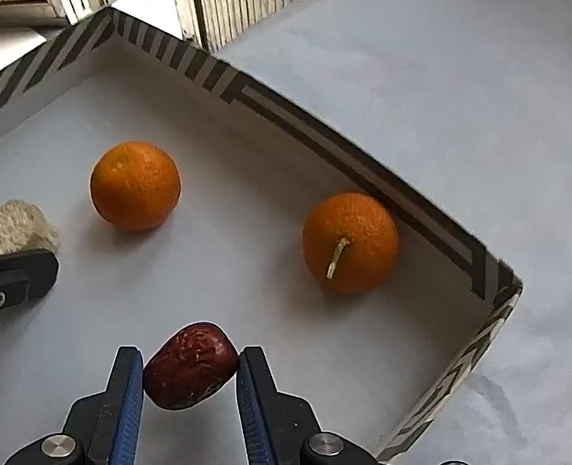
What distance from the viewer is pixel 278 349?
0.469ft

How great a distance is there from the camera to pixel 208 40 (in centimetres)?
112.9

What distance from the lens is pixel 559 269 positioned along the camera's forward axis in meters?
0.165

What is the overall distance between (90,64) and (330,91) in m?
0.127

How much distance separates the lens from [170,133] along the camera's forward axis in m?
0.189

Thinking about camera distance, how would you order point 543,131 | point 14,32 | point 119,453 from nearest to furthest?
point 119,453 < point 543,131 < point 14,32

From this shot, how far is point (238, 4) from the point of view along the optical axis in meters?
0.935

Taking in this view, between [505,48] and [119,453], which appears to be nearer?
[119,453]

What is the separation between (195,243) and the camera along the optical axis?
0.162 m

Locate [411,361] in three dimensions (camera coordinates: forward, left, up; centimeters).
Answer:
(14.2, -4.4, -4.2)

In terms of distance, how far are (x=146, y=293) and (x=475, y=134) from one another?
16.9cm

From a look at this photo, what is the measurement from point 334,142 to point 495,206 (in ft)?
0.275

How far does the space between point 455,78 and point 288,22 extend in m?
0.103

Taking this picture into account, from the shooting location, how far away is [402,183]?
0.452ft

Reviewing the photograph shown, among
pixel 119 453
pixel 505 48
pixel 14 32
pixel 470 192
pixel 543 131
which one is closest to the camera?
pixel 119 453

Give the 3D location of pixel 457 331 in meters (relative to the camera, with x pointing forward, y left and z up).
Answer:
(0.143, -0.061, -0.033)

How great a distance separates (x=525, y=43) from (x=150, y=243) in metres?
0.271

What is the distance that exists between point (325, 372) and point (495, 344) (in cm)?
6.7

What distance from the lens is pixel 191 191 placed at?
174 millimetres

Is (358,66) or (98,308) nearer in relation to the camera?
(98,308)

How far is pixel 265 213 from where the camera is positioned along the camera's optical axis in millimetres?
169

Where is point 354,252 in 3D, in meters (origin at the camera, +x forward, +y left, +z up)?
(0.132, -0.021, -0.006)

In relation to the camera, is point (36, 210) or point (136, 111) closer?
point (36, 210)
